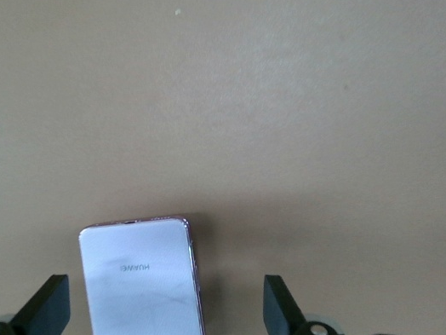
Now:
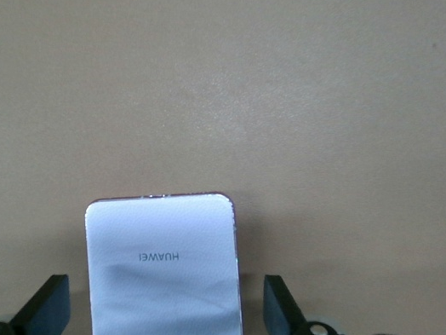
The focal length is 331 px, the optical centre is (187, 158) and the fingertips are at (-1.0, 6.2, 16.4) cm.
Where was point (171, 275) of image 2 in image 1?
[144, 280]
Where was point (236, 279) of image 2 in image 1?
[192, 281]
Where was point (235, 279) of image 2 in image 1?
[191, 282]
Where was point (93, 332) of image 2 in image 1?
[91, 323]
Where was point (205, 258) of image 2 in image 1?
[168, 267]
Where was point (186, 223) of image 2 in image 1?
[153, 242]
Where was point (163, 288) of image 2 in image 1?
[140, 290]
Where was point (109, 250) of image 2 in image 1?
[98, 263]
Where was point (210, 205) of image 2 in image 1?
[169, 228]
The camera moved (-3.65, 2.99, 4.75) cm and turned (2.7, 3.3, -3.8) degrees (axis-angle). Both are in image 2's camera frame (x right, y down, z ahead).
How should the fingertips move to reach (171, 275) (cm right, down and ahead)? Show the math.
Same point in image 1: (144, 280)
Lens distortion: small
Without the rotation = (144, 280) rotated by (-2.7, -3.3, 3.8) degrees = (115, 295)
Disparity in x = 115 - 171 = -56 px
Pixels from centre = 115 - 187 = -72 px
Depth = (focal length * move right - pixels from centre * move ahead) / disparity = (331 * (-3.65) - (-72) * 4.75) / (-56) = (-1208.15 - (-342)) / (-56) = -866.15 / (-56) = 15.5 cm
Right of the camera = (x - centre x) * depth / focal length = (171 - 187) * 15.5 / 331 = -0.7 cm
Down from the camera = (y - centre y) * depth / focal length = (275 - 158) * 15.5 / 331 = 5.5 cm
From the fingertips = (right, down, depth) - fingertips = (-0.7, 5.5, 15.5) - (-1.0, 6.2, 16.4) = (0.3, -0.7, -0.9) cm
Between the fingers? yes
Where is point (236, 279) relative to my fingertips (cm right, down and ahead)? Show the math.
Same point in image 1: (192, 281)
Lens distortion: small
Without the rotation = (192, 281) rotated by (-2.7, -3.3, 3.8) degrees = (164, 299)
Disparity in x = 164 - 236 = -72 px
Pixels from centre = 164 - 187 = -23 px
Depth = (focal length * move right - pixels from centre * move ahead) / disparity = (331 * (-3.65) - (-23) * 4.75) / (-72) = (-1208.15 - (-109.25)) / (-72) = -1098.9 / (-72) = 15.3 cm
Right of the camera = (x - centre x) * depth / focal length = (236 - 187) * 15.3 / 331 = 2.3 cm
Down from the camera = (y - centre y) * depth / focal length = (279 - 158) * 15.3 / 331 = 5.6 cm
From the fingertips = (right, down, depth) - fingertips = (2.3, 5.6, 15.3) - (-1.0, 6.2, 16.4) = (3.3, -0.6, -1.1) cm
Between the fingers? maybe
